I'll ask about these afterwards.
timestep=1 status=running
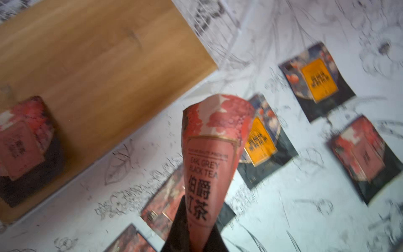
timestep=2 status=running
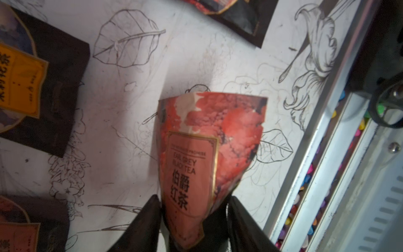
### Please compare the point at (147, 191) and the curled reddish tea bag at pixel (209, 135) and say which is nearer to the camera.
curled reddish tea bag at pixel (209, 135)

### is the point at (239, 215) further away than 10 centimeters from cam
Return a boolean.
False

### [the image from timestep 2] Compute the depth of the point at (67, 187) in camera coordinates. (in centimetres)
10.5

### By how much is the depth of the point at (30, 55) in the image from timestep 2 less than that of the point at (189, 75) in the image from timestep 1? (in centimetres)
8.5

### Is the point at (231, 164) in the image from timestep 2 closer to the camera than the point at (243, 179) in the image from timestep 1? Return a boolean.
True

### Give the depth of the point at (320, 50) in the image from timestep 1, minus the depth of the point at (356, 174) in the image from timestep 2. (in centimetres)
7.4

